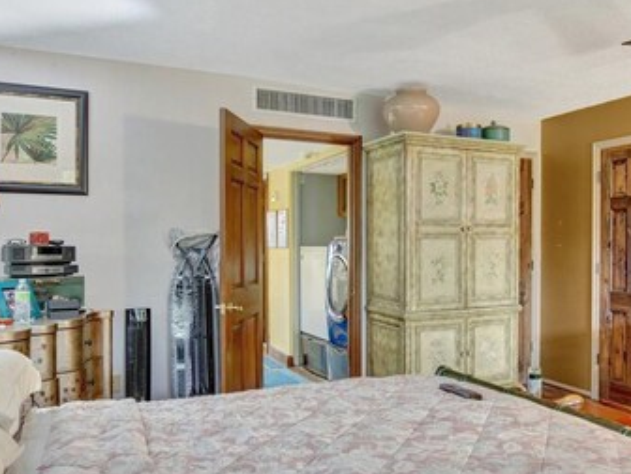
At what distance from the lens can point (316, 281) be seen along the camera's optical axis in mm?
5607

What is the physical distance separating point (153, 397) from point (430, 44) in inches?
105

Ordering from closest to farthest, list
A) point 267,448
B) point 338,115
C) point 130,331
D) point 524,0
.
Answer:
point 267,448 → point 524,0 → point 130,331 → point 338,115

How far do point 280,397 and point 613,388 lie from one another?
3519 millimetres

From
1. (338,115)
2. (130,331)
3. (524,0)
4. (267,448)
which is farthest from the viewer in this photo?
(338,115)

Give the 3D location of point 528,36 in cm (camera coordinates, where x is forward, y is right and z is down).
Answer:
(295, 115, -107)

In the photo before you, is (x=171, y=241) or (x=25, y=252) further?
(x=171, y=241)

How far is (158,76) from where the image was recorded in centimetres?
359

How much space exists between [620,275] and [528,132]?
1.53 m

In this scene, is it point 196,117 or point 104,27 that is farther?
point 196,117

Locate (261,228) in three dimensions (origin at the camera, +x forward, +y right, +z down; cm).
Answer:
(406, -37, -6)

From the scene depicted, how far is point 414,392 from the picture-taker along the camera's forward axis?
1.97 meters

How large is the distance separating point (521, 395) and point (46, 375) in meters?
2.12

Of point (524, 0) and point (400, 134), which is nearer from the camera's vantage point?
point (524, 0)

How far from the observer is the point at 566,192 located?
15.6 feet

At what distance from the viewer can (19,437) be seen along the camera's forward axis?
1.50m

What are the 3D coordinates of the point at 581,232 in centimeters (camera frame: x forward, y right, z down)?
(460, 228, -4)

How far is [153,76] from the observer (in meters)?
3.58

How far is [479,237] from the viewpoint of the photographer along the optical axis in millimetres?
3969

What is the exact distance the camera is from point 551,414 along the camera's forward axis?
5.51 feet

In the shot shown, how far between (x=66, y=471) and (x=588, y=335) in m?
4.38

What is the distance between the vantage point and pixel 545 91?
4.02 metres

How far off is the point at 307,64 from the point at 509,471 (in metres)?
2.85
